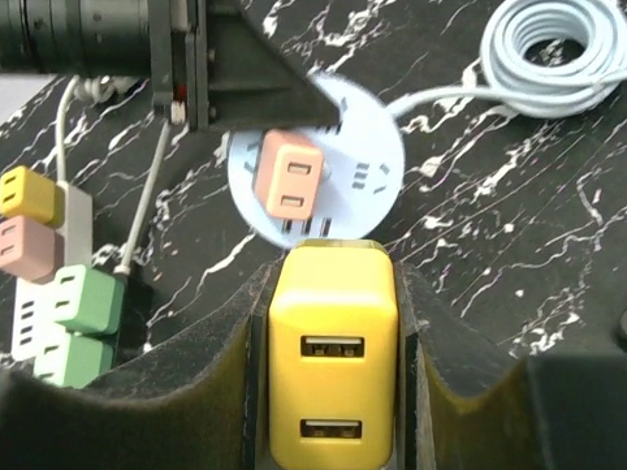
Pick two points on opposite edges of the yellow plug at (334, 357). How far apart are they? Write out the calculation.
Real size ≈ 2.5 cm
Edge pixels: (268, 357), (396, 357)
Size in pixels = 396 − 268 = 128 px
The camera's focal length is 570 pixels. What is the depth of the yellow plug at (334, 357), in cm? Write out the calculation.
Depth = focal length × real size ÷ size in pixels = 570 × 2.5 ÷ 128 = 11.1 cm
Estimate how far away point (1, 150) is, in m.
0.598
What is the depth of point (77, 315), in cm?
38.4
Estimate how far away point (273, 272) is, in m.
0.134
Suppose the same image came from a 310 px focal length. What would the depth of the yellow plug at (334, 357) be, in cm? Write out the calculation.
Depth = focal length × real size ÷ size in pixels = 310 × 2.5 ÷ 128 = 6.1 cm
